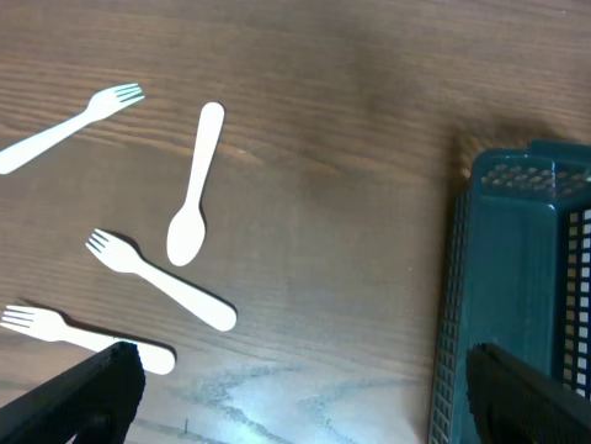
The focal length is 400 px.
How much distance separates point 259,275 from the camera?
373 millimetres

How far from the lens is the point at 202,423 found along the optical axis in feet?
1.168

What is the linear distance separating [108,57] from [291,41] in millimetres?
187

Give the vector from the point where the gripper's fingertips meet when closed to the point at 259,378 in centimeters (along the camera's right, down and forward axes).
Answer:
(-3.3, 10.7, 26.6)

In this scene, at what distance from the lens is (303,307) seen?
14.51 inches

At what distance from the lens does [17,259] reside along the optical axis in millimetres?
379

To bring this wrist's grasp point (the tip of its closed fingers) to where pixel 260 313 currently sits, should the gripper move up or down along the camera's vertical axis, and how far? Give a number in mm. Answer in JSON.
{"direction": "down", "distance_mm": 51}

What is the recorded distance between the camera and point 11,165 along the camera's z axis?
39.1 cm

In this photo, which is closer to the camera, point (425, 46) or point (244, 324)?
point (244, 324)

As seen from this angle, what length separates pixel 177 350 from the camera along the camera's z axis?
0.365 m

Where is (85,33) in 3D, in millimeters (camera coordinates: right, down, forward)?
(-218, -195, 412)

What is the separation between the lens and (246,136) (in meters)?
0.393

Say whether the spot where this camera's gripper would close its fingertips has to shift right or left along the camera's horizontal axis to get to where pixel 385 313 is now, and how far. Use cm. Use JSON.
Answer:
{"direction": "right", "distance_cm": 8.3}

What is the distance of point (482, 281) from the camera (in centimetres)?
36.7

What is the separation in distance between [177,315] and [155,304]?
0.92 inches

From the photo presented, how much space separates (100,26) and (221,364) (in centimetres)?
36.2

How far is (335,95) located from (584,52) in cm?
25.8

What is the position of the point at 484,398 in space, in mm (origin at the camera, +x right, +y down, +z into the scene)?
(41, 38, 86)

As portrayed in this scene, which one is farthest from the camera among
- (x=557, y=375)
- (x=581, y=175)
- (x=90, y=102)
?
(x=90, y=102)

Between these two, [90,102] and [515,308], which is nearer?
[515,308]

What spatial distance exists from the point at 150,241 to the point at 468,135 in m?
0.324

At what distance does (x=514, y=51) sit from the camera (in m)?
0.402

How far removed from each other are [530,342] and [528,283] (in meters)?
0.053

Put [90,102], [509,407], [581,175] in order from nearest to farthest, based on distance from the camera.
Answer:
[509,407] < [581,175] < [90,102]

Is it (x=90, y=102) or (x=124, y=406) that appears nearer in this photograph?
(x=124, y=406)

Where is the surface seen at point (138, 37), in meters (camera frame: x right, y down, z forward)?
(-0.162, -0.190, 0.411)

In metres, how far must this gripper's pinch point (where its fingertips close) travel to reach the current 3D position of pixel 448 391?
0.266
